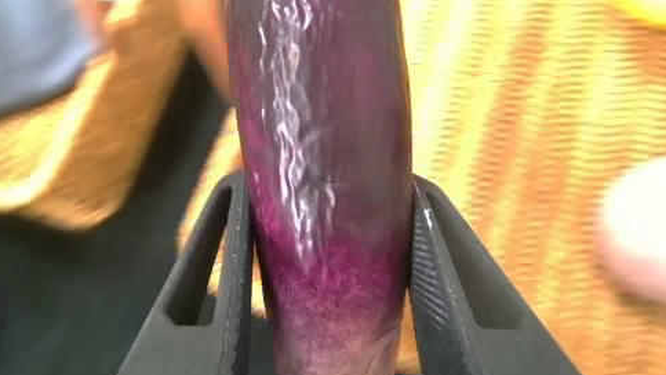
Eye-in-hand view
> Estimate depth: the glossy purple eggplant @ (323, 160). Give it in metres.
0.098m.
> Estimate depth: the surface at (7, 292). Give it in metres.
0.267m.
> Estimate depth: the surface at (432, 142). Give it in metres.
0.268m.
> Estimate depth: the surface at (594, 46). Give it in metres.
0.275m.
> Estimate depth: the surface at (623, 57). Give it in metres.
0.271m.
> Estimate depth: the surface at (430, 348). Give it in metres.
0.097m.
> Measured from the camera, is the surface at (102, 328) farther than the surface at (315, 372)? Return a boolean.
True
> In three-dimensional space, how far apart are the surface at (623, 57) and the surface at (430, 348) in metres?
0.250m.
